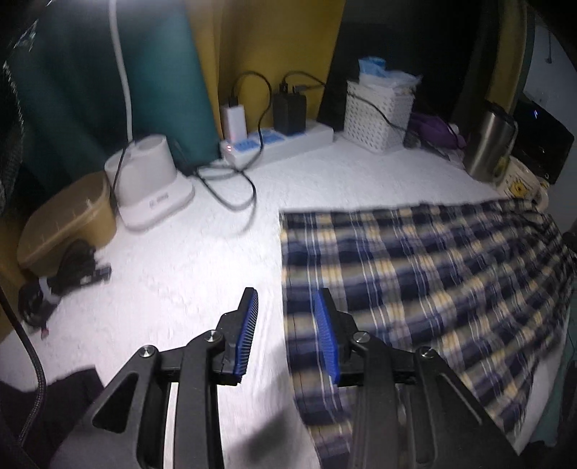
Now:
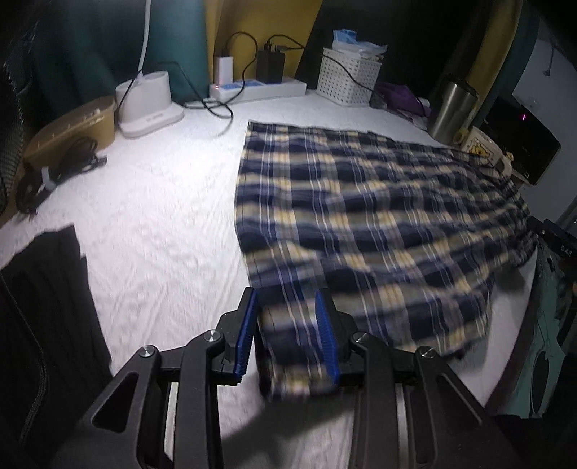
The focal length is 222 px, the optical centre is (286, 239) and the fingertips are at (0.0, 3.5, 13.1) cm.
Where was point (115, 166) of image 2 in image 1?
[122, 282]
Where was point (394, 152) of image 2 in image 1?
[451, 230]
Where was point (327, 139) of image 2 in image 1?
[379, 229]
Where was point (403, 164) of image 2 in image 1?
[461, 246]
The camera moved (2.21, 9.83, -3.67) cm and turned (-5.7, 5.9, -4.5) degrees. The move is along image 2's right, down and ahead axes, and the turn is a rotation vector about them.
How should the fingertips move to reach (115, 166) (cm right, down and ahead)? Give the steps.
In image 1: (122, 282)
Lens distortion: too large to triangulate
Depth by eye: about 19.3 cm
Right of the camera: about -20.1 cm
Down from the camera: about -8.6 cm
Offset = (right, down, depth) - fingertips = (-20.1, -8.6, 19.3) - (0.0, 3.5, 13.1) = (-20.1, -12.1, 6.2) cm
Would the fingertips close on that exact spot? no
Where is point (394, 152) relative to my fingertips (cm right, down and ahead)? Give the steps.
In image 1: (451, 230)
Lens distortion: too large to triangulate
Depth by eye: about 25.3 cm
Right of the camera: about 14.4 cm
Down from the camera: about -11.6 cm
Offset = (right, down, depth) - fingertips = (14.4, -11.6, 25.3) - (0.0, 3.5, 13.1) = (14.4, -15.1, 12.2) cm
Would the fingertips close on that exact spot? no
